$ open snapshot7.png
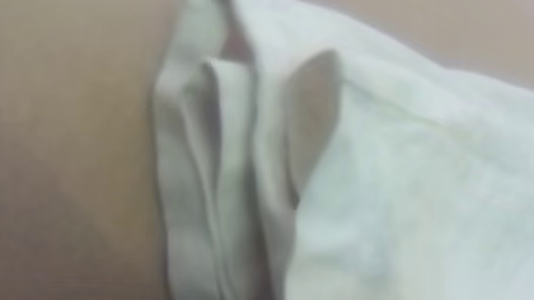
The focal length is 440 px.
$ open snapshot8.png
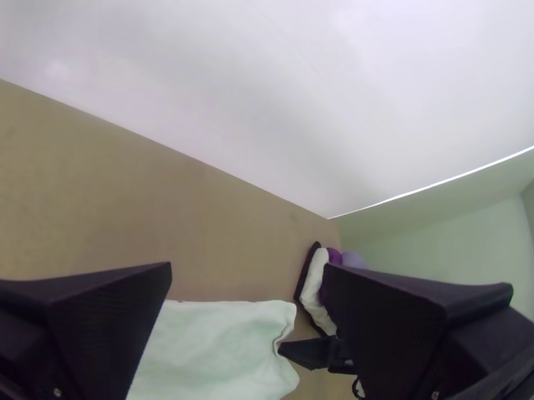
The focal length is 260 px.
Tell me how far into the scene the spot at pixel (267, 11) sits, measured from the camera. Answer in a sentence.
It's 0.294 metres away.

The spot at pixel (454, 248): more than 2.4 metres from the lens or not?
no

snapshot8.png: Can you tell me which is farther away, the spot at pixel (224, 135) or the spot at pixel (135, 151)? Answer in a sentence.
That's the spot at pixel (224, 135).

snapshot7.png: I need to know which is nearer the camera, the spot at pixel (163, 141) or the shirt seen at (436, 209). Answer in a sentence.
The spot at pixel (163, 141) is closest.

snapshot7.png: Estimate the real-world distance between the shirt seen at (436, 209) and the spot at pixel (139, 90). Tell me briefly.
Around 0.118 metres.

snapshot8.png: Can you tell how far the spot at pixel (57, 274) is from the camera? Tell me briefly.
Depth: 0.194 metres.

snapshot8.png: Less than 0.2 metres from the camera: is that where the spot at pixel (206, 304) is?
no

